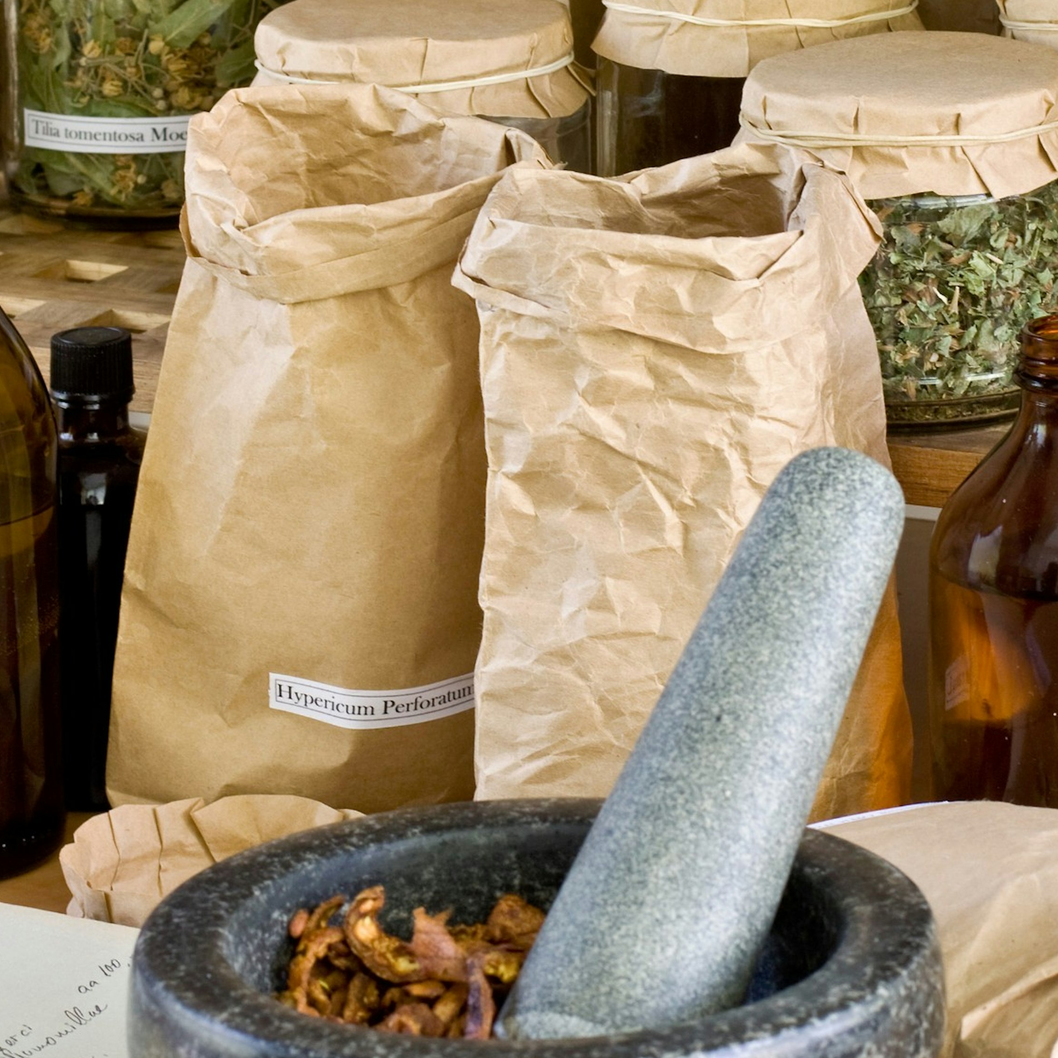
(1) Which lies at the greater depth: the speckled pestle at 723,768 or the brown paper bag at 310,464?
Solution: the brown paper bag
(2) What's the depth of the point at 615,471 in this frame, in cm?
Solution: about 104.6 centimetres
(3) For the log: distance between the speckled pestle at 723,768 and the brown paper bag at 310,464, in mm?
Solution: about 236 millimetres
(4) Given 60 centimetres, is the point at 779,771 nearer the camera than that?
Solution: nope
